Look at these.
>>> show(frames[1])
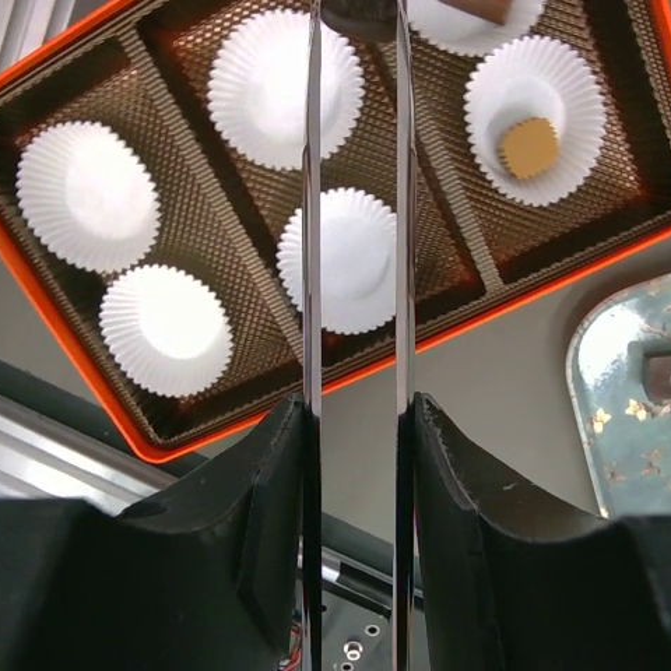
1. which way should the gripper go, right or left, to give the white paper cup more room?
left
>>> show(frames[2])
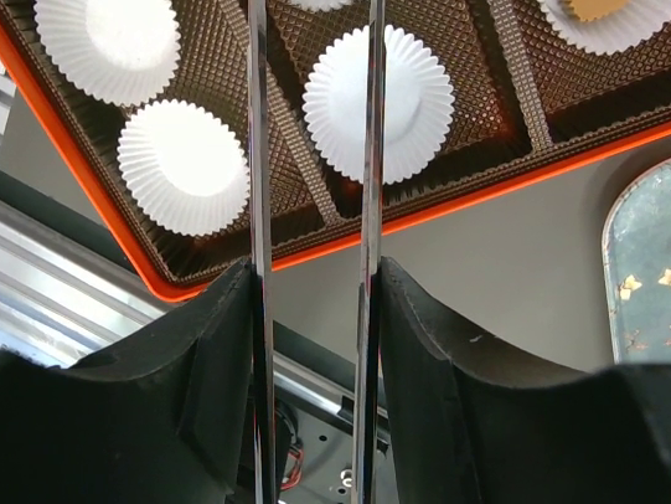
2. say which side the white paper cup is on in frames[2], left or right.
left
